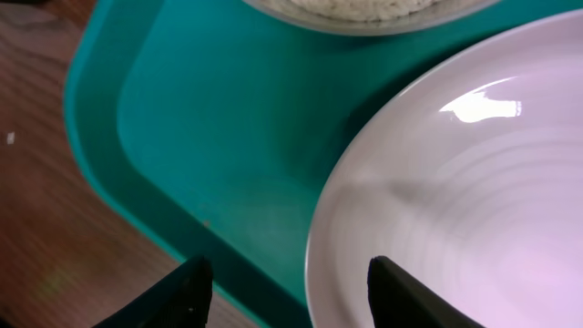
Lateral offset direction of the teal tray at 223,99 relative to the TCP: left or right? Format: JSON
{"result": "left"}

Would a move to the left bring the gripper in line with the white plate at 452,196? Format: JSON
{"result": false}

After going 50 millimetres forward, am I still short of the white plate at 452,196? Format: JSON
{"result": false}

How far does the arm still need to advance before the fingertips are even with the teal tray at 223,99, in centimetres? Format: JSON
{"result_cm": 6.1}

